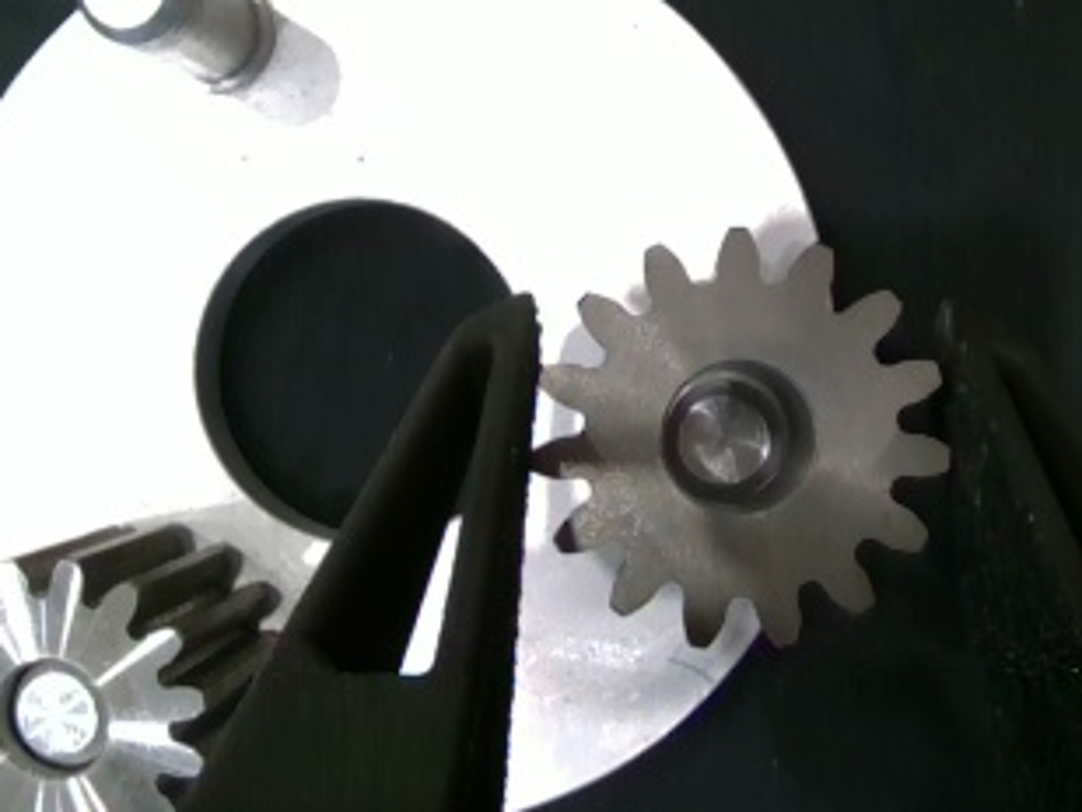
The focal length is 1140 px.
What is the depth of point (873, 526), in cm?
11.9
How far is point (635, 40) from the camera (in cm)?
15.8
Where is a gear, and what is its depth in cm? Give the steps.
Location: (744, 449)
Opposite edges: (744, 232), (744, 596)
Size in pixels = 596 - 232 = 364 px
Actual size ≈ 3.9 cm
Depth = focal length × actual size / size in pixels = 1140 × 3.9 / 364 = 12.2 cm
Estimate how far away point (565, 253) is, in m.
0.162
